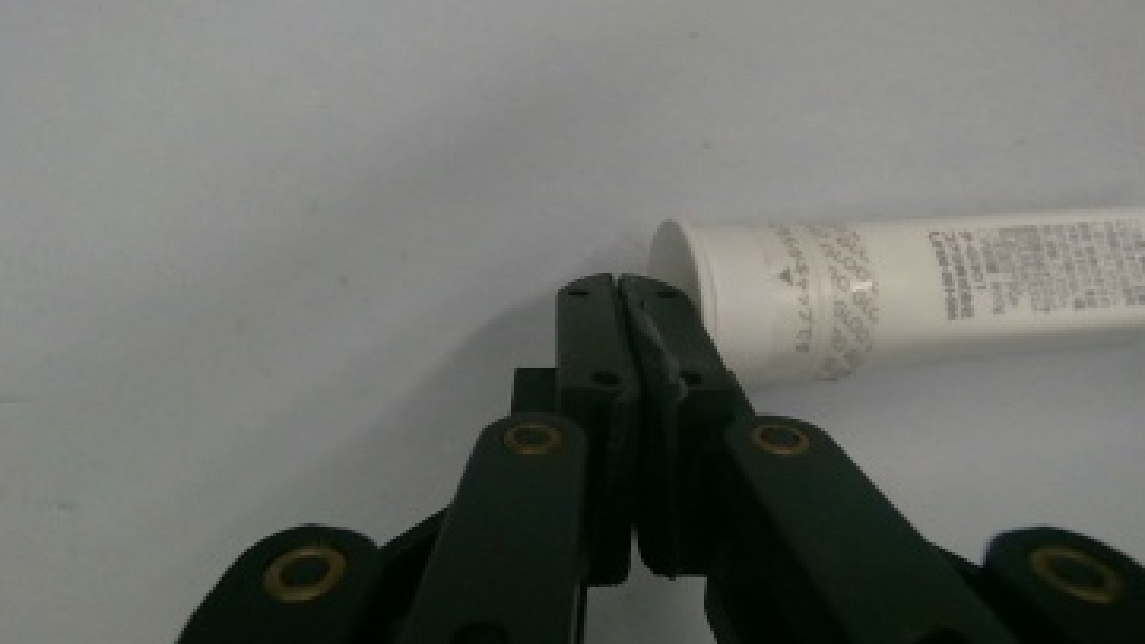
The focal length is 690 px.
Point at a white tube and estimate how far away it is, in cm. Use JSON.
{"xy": [832, 299], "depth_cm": 10.1}
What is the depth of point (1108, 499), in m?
0.117
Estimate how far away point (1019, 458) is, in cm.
11.8
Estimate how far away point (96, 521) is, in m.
0.104
